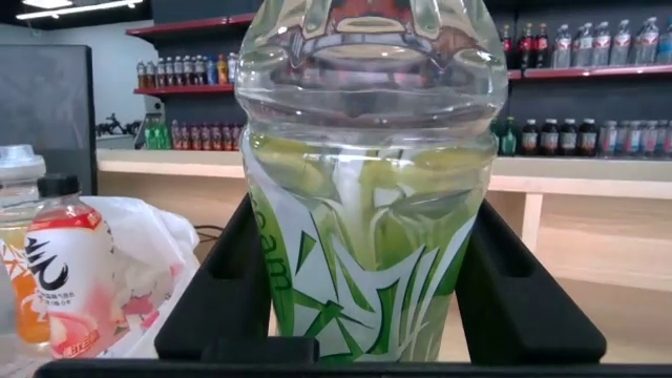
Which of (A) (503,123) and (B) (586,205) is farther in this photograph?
(A) (503,123)

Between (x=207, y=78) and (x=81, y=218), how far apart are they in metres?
1.933

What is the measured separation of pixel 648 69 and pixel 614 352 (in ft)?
5.340

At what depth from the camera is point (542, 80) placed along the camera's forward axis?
5.629ft

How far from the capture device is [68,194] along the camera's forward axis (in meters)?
0.330

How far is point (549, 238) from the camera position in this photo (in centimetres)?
51.0

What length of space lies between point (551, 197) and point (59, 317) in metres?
0.611

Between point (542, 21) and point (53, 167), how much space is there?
1.932 metres

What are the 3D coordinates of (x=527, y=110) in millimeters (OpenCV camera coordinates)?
(1004, -403, 1797)

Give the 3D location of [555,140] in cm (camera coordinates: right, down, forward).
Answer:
(106.3, -23.0, 165.7)

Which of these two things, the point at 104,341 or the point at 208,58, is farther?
the point at 208,58

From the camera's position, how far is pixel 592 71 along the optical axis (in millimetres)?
1515

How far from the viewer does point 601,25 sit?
1513mm

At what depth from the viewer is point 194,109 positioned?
222.3 cm

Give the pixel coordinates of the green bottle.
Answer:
[368,210]

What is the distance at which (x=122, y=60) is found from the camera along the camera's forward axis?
2.870 metres

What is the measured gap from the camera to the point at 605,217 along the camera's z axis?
48.1 centimetres

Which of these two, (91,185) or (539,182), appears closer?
(539,182)
